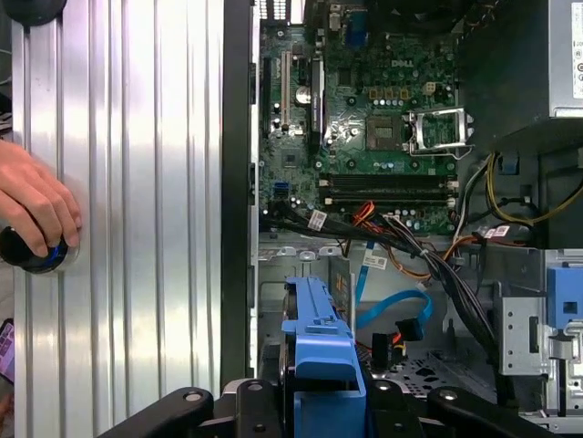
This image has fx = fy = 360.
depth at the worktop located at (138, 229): 439 millimetres
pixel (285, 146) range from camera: 424 millimetres
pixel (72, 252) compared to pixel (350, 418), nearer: pixel (350, 418)
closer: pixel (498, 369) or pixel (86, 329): pixel (498, 369)
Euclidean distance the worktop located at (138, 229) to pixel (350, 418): 394 millimetres
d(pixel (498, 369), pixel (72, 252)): 461 millimetres
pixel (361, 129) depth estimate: 427 millimetres
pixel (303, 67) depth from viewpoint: 420 millimetres
